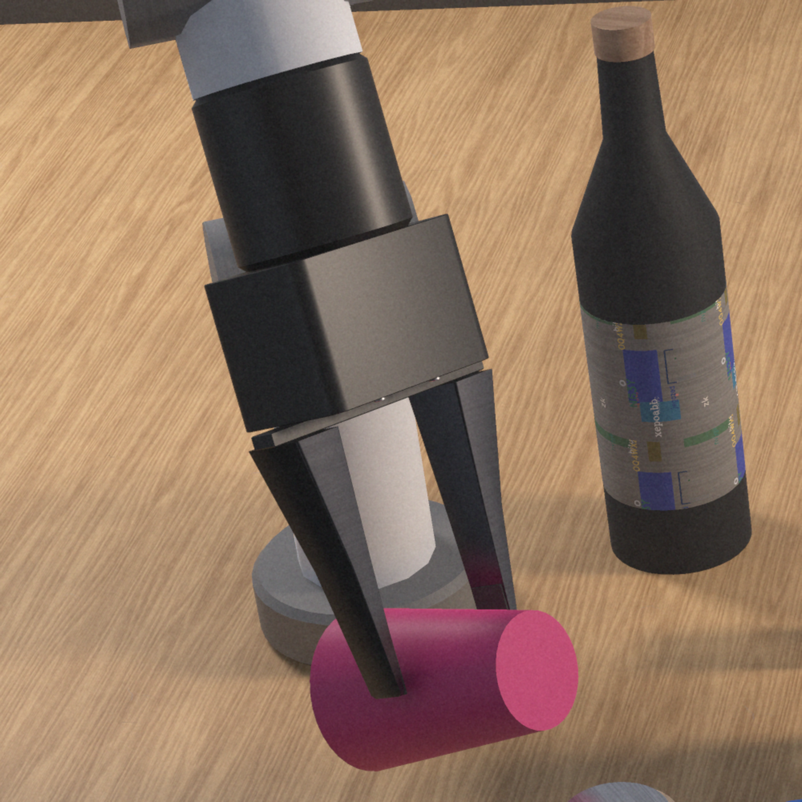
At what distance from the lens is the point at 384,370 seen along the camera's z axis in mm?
1246

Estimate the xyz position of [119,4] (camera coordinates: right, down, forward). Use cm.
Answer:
(-11.5, -16.3, 127.4)

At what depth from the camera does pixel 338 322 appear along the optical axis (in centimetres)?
123.1

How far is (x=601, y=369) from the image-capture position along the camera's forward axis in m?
1.60

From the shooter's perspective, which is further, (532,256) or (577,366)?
(532,256)

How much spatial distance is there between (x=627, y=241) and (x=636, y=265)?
12 millimetres

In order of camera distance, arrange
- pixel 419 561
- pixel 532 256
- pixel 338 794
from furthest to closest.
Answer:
pixel 532 256 → pixel 419 561 → pixel 338 794

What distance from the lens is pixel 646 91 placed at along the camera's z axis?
1532 mm

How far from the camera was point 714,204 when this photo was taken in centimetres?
202.0

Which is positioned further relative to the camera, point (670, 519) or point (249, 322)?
point (670, 519)

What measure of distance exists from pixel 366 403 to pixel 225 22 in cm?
16.1

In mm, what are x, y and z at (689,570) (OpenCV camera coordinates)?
(152, 89, 1636)

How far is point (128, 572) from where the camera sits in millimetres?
1719

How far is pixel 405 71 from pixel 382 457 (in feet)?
2.52

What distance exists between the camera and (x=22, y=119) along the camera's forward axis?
2314mm

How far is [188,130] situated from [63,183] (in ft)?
0.35

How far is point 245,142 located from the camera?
1.24 m
